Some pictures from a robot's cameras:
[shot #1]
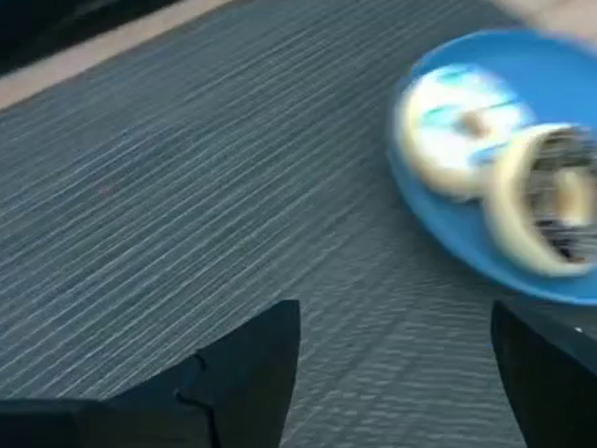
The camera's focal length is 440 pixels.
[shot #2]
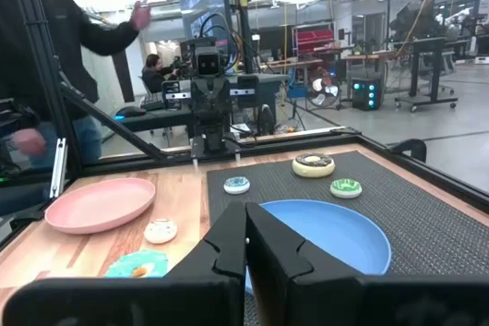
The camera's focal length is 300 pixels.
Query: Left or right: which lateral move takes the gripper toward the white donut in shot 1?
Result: right
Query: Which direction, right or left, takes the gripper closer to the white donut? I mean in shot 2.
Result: left
